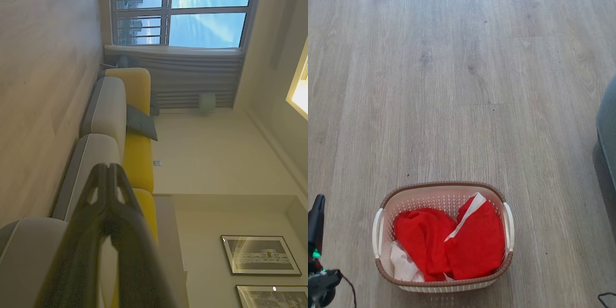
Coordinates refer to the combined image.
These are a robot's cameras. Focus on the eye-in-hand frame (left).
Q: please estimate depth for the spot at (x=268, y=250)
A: roughly 280.3 cm
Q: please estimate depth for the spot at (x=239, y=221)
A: roughly 305.0 cm
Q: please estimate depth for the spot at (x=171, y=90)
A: roughly 411.5 cm
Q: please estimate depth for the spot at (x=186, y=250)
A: roughly 269.2 cm
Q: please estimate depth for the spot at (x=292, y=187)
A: roughly 303.2 cm
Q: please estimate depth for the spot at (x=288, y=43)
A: roughly 333.5 cm
